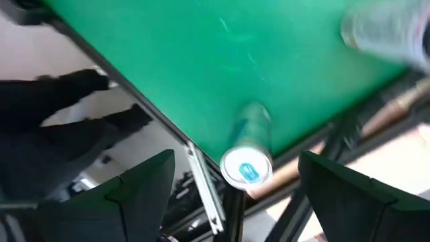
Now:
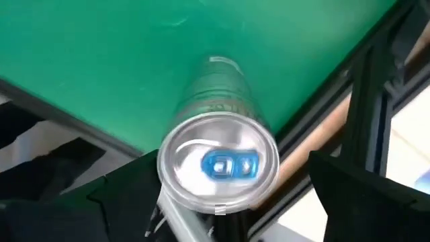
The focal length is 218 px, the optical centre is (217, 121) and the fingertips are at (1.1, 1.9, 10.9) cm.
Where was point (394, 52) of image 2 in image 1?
[357, 120]
